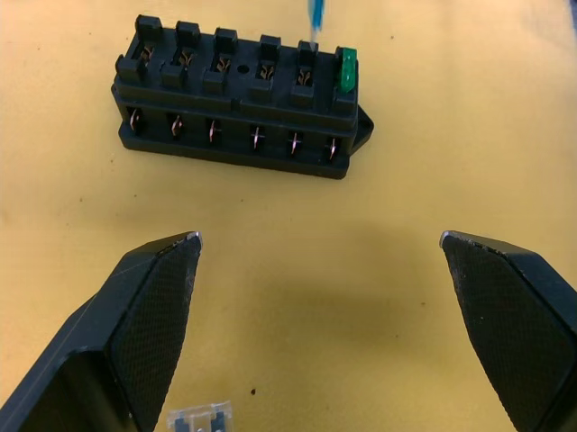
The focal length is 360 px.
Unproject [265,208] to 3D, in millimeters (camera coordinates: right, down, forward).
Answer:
(-9, -2, 138)

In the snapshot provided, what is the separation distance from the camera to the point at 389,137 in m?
0.157

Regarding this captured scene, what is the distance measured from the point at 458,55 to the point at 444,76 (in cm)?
2.0

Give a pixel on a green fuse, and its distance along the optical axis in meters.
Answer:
(345, 70), 0.126 meters

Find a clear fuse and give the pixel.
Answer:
(201, 418)

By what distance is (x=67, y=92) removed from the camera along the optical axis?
0.154m

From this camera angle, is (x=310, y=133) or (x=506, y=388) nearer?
(x=506, y=388)

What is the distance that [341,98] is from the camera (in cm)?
12.3

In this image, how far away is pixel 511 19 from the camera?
8.09 inches

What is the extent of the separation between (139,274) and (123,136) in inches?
3.40

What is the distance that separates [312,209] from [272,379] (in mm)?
62

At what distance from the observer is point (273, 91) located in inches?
5.08

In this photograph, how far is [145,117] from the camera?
0.135 metres

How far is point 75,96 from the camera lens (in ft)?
0.503

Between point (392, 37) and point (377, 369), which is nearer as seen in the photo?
point (377, 369)

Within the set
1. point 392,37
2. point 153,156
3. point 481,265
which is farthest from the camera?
point 392,37

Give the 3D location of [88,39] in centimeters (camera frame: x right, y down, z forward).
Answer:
(-9.5, -8.3, 16.8)

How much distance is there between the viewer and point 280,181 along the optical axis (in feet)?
0.471

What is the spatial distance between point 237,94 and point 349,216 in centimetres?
6.1
